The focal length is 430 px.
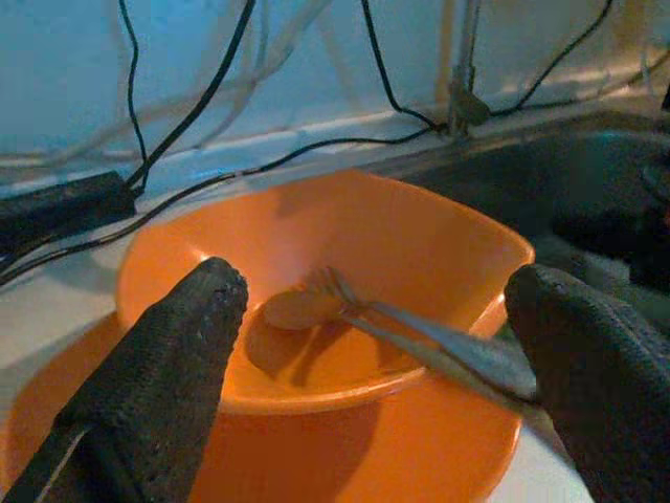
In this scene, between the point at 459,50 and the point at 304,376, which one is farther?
the point at 459,50

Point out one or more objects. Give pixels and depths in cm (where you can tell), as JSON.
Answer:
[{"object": "metal fork", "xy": [419, 333]}, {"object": "spoon", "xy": [295, 308], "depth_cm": 26.6}]

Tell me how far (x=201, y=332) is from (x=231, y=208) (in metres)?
0.22

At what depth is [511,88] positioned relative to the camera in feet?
2.05

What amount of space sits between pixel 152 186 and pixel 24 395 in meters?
0.26

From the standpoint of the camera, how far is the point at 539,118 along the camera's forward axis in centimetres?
60.1

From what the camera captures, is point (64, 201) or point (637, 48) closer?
point (64, 201)

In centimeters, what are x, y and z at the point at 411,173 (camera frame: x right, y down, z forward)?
(8.3, -9.2, 48.0)

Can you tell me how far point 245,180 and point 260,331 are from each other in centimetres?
25.4

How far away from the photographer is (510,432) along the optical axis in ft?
0.55

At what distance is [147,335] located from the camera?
2.74 inches

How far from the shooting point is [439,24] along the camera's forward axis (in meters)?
0.52

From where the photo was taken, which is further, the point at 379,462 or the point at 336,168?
the point at 336,168

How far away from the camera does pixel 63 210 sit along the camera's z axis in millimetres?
375

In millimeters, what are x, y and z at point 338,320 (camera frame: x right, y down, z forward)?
(0, 41, 263)

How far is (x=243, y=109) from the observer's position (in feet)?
1.52

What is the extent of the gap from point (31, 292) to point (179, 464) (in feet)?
1.06

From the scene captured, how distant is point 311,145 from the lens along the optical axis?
51.2cm
